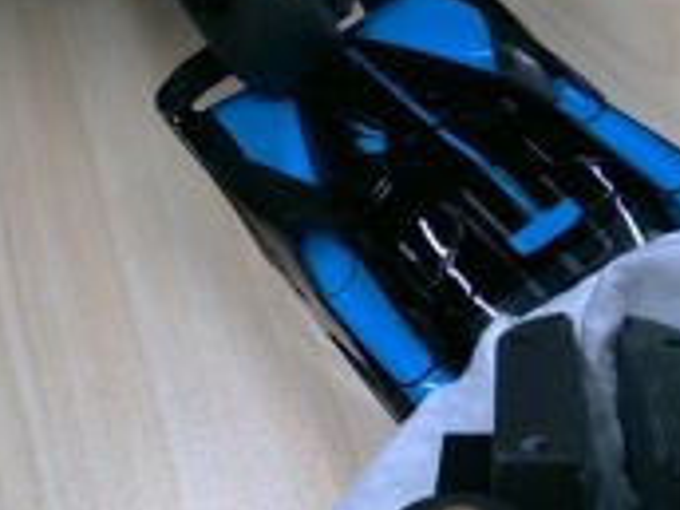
Give the depth of pixel [164, 298] relative to the camera.
1. 4 inches
2. 1 inch
3. 2 inches
4. 7 inches
-> 4
Give the depth of pixel [334, 432] relative to the camera.
1. 12 inches
2. 50 inches
3. 6 inches
4. 25 inches
-> 3
Give the depth of pixel [41, 88] relative to the camera.
1. 2 inches
2. 10 inches
3. 6 inches
4. 4 inches
-> 2
Give the depth of pixel [116, 243] relative to the camera.
1. 8 inches
2. 15 inches
-> 1
Give the depth of pixel [231, 1] relative to the camera.
1. 12 inches
2. 9 inches
3. 5 inches
4. 6 inches
-> 4
Give the depth of pixel [33, 432] relative to the camera.
1. 7 inches
2. 4 inches
3. 3 inches
4. 2 inches
-> 1
